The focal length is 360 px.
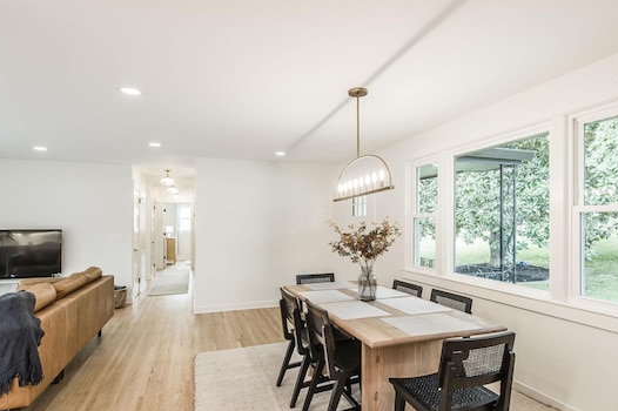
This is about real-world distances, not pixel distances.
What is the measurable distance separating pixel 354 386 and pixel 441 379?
1.61m

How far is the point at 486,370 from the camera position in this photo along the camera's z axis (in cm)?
167

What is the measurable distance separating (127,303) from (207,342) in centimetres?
271

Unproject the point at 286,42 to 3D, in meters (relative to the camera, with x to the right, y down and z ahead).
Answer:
(-0.13, -0.94, 2.14)

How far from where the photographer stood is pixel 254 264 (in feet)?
19.4

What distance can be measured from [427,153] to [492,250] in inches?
51.3

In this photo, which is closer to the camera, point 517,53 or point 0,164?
point 517,53

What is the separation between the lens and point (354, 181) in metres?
3.18

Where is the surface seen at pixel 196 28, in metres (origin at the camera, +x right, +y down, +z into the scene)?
(-0.60, -0.95, 2.02)

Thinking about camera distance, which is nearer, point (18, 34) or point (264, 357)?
point (18, 34)

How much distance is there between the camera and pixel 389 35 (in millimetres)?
2028

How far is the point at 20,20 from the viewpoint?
1.97 m

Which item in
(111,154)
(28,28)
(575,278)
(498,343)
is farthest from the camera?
(111,154)

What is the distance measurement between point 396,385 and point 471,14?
2013 mm

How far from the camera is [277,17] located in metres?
1.88

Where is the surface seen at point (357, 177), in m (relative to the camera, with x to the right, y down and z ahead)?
(0.43, -0.24, 3.12)

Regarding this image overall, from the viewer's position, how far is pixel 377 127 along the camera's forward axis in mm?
3915

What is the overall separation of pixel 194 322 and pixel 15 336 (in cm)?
285

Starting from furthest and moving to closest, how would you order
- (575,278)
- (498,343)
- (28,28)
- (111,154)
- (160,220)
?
(160,220)
(111,154)
(575,278)
(28,28)
(498,343)

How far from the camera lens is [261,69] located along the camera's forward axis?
252 cm

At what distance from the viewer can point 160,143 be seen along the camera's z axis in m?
4.71

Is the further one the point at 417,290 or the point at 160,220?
the point at 160,220

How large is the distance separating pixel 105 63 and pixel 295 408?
2.71 m
